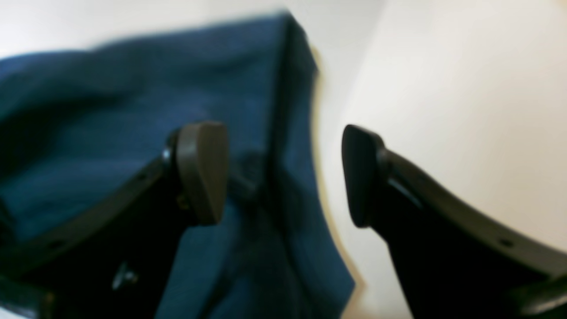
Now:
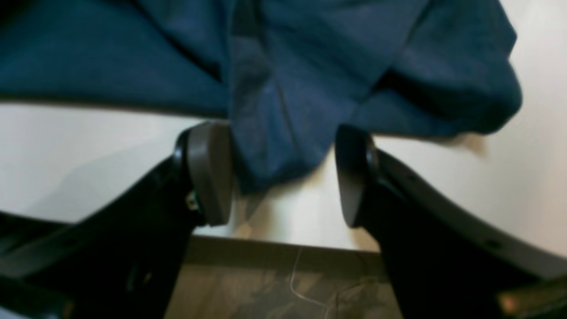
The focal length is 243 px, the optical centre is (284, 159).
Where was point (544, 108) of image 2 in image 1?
hidden
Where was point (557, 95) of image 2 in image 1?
hidden
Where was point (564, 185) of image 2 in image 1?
hidden
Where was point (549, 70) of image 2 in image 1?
hidden
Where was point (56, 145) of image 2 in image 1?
out of view
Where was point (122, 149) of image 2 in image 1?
out of view
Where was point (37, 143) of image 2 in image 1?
out of view
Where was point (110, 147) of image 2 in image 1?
out of view
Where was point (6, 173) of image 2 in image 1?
out of view
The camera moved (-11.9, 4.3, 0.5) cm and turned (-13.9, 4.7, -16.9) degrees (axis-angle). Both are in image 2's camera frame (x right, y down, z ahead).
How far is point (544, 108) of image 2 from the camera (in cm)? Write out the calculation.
Match in image 1: hidden, so can't triangulate
Depth by eye ≈ 17.2 cm
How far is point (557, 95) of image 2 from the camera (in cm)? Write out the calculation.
Match in image 1: hidden, so can't triangulate
Depth by eye ≈ 17.2 cm
